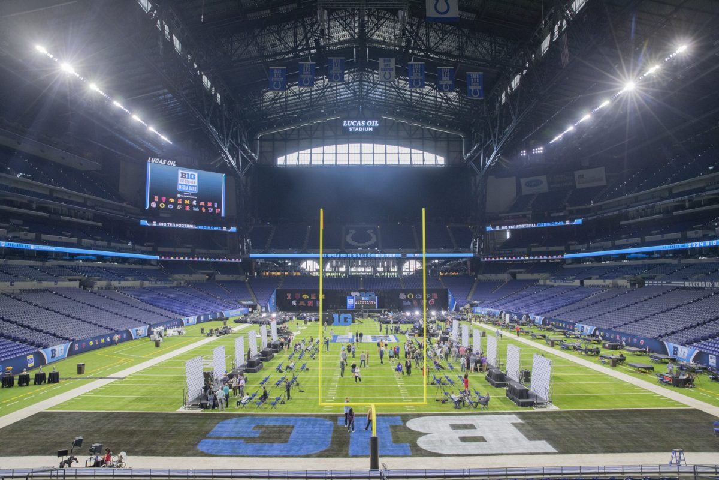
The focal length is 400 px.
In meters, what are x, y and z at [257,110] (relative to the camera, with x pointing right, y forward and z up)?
(-14.69, 57.53, 18.76)

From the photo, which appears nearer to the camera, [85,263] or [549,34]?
[549,34]

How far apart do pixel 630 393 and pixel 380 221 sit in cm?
5449

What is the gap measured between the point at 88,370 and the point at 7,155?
95.7 ft

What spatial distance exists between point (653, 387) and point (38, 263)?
172 ft

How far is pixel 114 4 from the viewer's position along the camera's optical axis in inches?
1014

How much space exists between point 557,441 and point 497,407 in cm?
400

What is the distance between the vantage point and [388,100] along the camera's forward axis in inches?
2395

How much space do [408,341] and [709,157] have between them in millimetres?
40630

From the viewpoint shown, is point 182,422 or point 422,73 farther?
point 422,73

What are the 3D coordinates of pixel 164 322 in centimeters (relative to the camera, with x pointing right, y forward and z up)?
(-1984, 4047, -838)

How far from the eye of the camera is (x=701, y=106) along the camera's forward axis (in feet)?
138

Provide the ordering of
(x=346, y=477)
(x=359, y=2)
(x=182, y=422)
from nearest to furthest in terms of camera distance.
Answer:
(x=346, y=477), (x=182, y=422), (x=359, y=2)

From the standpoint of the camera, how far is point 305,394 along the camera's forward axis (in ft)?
65.4

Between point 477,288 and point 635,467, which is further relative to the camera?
point 477,288

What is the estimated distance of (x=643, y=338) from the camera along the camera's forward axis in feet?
95.2

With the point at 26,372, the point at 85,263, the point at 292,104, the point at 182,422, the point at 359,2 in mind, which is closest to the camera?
the point at 182,422

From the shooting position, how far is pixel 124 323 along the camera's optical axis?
3619cm

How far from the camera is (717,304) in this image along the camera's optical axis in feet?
96.0

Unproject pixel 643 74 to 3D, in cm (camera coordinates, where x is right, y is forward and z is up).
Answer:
(2532, 3550, 1478)

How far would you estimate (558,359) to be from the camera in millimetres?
27406

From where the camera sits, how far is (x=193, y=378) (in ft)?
59.8

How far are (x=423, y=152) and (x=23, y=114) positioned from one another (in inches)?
2120
